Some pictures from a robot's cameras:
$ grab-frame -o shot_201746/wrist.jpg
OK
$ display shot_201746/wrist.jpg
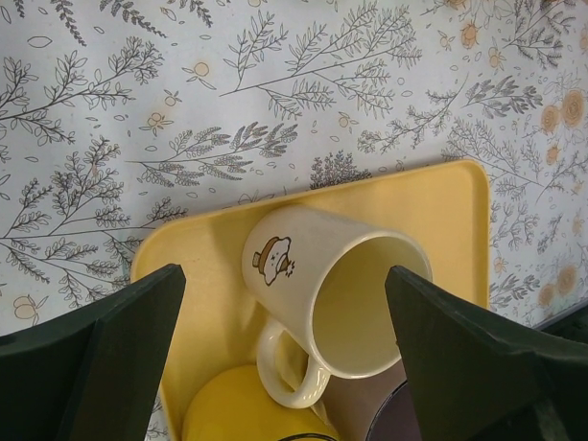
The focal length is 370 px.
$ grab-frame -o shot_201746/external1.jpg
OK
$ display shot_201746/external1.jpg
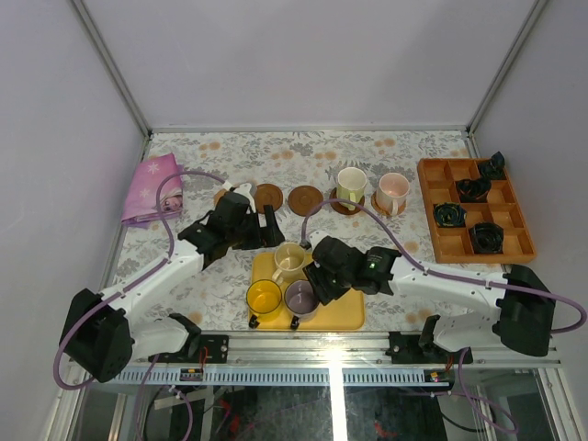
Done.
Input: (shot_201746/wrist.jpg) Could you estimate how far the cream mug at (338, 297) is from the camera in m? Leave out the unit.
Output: 0.261
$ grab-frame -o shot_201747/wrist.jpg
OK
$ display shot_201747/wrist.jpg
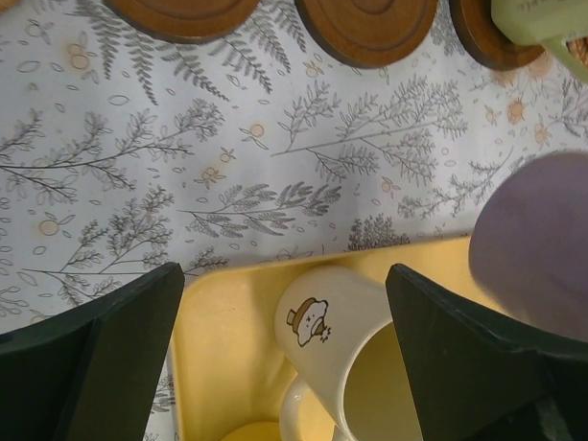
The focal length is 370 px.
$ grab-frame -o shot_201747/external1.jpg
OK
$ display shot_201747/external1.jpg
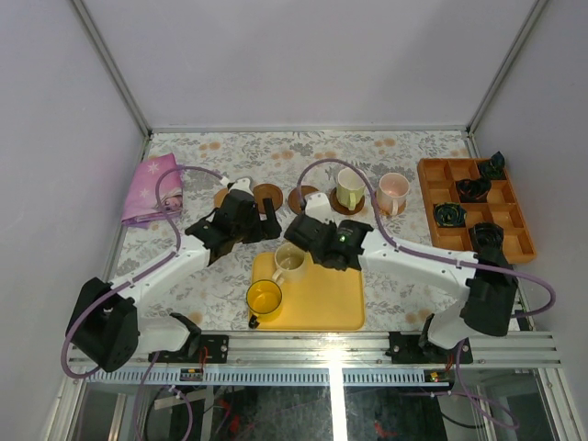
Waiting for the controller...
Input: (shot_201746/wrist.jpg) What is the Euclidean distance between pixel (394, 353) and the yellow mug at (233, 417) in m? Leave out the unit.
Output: 0.099
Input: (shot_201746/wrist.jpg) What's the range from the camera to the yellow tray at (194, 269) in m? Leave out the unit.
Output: 0.243
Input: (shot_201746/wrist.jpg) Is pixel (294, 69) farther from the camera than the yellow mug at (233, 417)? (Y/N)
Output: Y
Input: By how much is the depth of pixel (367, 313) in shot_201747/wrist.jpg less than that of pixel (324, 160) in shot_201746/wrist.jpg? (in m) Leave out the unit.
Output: 0.088
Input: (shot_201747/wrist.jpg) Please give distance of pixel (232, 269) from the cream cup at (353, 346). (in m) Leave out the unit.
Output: 0.093
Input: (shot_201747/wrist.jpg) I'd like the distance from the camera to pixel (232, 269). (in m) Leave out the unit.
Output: 0.233
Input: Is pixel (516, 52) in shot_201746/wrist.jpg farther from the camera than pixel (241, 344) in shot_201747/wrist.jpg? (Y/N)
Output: Y
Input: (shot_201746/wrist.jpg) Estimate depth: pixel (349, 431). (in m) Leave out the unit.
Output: 0.234
